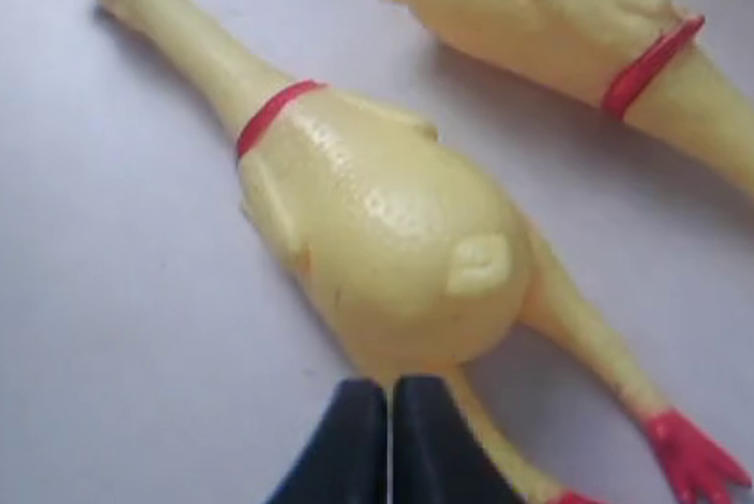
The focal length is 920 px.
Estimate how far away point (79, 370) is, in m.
0.370
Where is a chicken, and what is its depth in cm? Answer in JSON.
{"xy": [412, 255], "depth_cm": 31.0}
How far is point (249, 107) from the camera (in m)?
0.366
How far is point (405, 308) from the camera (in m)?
0.310
